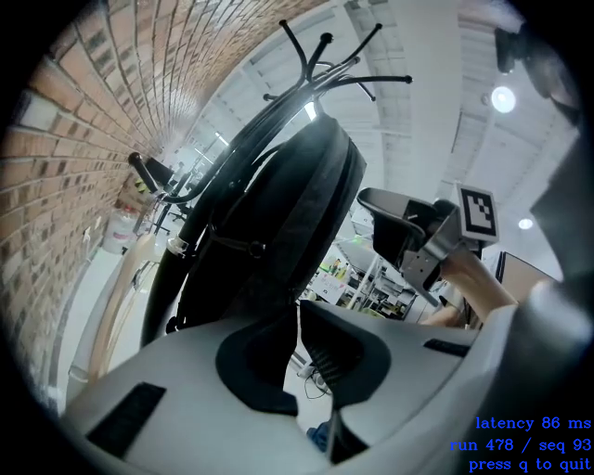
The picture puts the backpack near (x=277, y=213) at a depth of 6.0 inches.
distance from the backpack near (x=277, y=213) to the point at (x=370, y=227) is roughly 57.0 inches
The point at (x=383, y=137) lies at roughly 55.4 inches from the camera.
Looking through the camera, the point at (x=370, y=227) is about 54.0 inches away.
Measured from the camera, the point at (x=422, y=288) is 4.9 inches away.
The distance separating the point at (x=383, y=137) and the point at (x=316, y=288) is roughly 78.2 inches.
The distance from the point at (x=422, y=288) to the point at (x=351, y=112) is 79.9 inches.
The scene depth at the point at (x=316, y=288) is 51.7 inches.
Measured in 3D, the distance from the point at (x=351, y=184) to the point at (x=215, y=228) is 7.2 inches.
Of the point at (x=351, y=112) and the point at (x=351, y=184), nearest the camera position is the point at (x=351, y=184).
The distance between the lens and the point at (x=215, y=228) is 6.5 inches.
